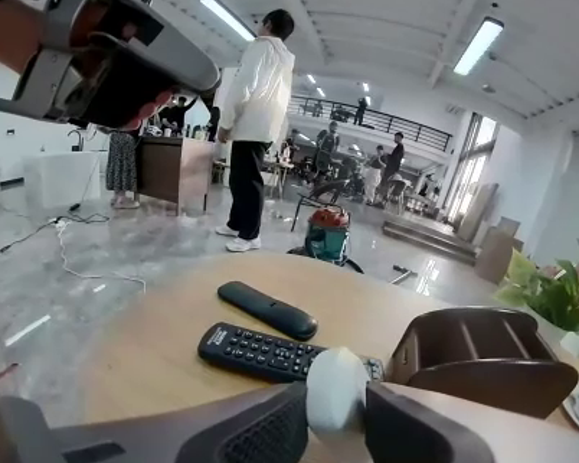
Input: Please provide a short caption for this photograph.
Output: Robot gripper at a round table in a busy hall
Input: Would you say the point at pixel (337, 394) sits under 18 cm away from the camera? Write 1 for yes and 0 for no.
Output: 1
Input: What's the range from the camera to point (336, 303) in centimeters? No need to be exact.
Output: ~34 cm
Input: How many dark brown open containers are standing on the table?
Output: There is one dark brown open container on the table.
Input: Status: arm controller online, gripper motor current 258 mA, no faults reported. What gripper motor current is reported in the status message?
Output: The reported gripper motor current is 258 mA.
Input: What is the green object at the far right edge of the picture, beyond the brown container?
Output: A leafy plant
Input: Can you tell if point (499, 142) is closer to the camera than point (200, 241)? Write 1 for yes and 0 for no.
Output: 0
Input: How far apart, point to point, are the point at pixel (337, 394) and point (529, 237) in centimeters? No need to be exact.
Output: ~375 cm
